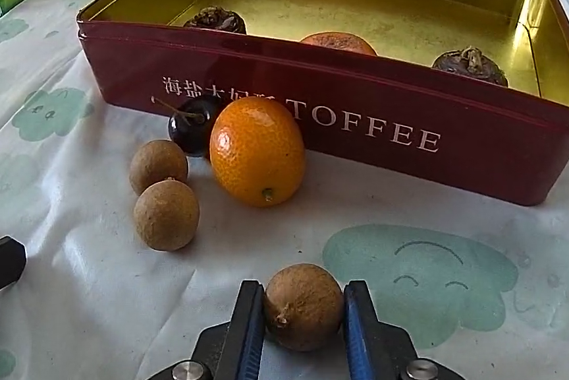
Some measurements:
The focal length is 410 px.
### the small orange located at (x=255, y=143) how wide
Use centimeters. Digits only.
3.4

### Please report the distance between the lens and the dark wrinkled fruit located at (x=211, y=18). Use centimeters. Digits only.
19.9

